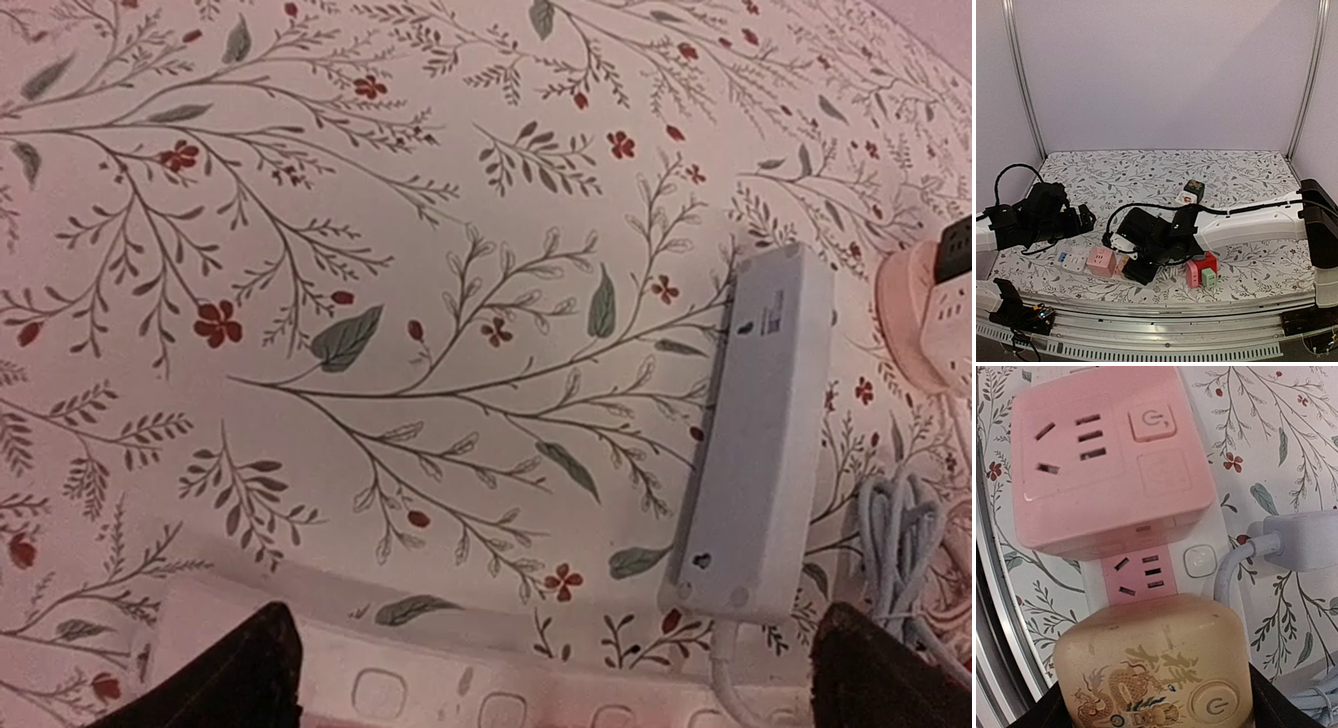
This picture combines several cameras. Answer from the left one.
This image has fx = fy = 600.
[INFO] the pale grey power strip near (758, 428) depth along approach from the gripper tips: 0.136 metres
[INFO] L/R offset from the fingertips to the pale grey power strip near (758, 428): right by 0.082 metres
